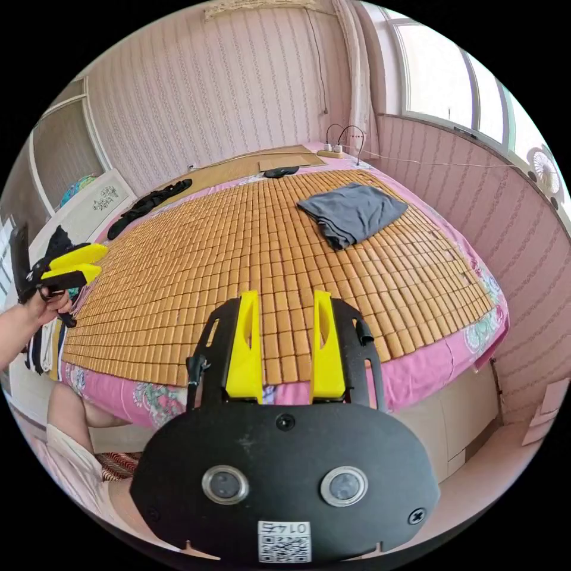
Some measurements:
Camera-to-spot at (178, 348) range? Reply in plain English. -> Estimated at 0.263 m.
The spot at (250, 273) and the spot at (423, 285): distance? Reply in plain English. -> The distance is about 0.360 m.
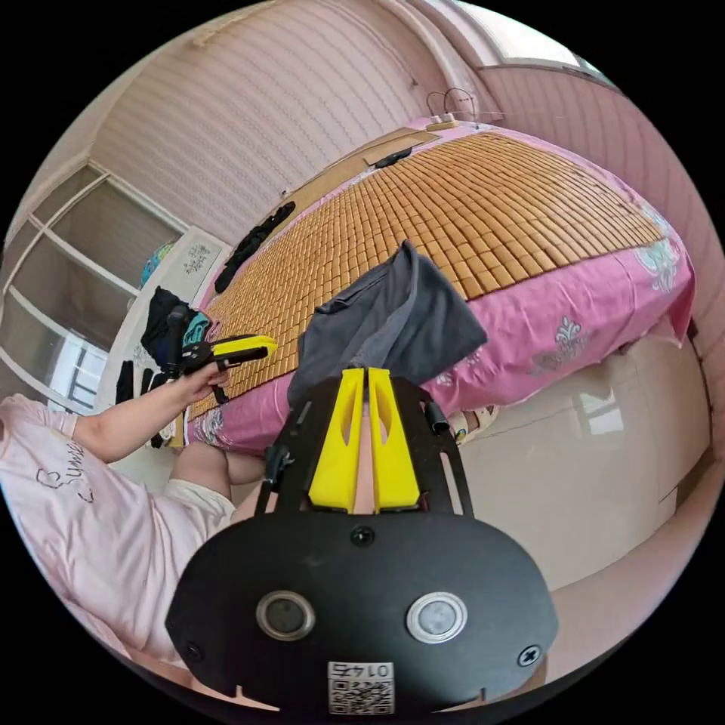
Camera-to-spot at (239, 318) range? Reply in plain English. -> Estimated at 0.694 m.
The spot at (446, 442) and the spot at (322, 197): distance? Reply in plain English. -> The distance is about 1.144 m.
